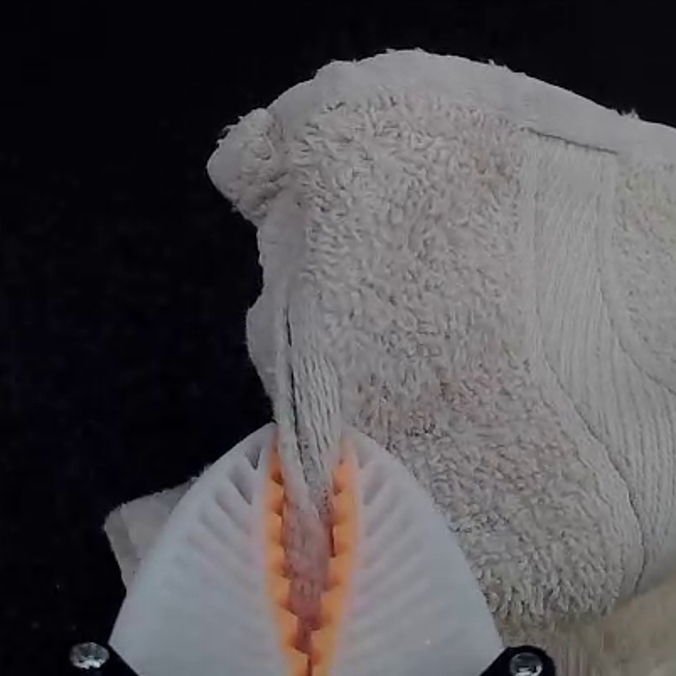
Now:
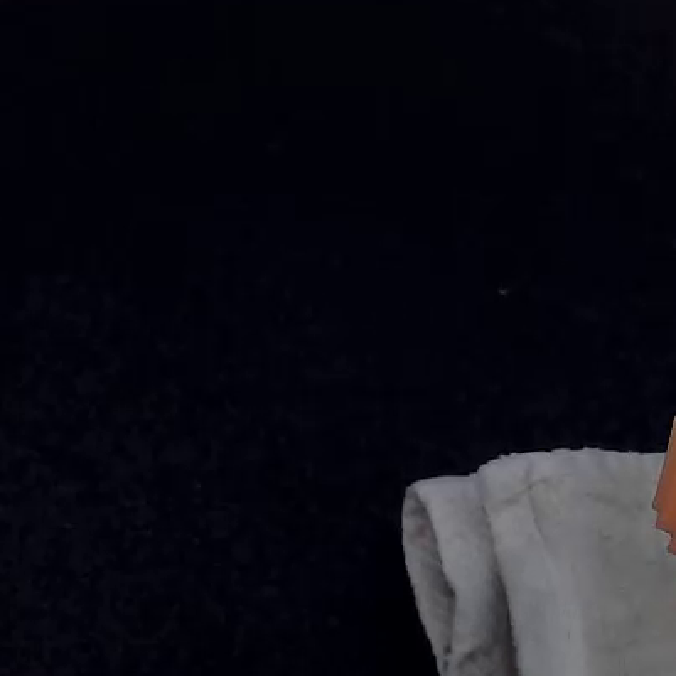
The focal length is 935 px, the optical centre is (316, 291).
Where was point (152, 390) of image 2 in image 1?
out of view
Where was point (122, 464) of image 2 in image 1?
out of view
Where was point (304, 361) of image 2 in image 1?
out of view
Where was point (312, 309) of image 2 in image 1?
out of view
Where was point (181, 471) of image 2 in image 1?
out of view
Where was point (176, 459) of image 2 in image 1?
out of view
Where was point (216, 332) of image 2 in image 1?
out of view
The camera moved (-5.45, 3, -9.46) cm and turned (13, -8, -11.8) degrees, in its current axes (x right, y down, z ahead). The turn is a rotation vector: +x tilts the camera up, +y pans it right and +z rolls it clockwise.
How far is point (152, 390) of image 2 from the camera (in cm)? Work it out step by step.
Same point in image 1: out of view, so can't triangulate
Depth ≈ 26.7 cm
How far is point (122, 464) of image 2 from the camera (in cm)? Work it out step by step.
Same point in image 1: out of view, so can't triangulate
Depth ≈ 25.0 cm
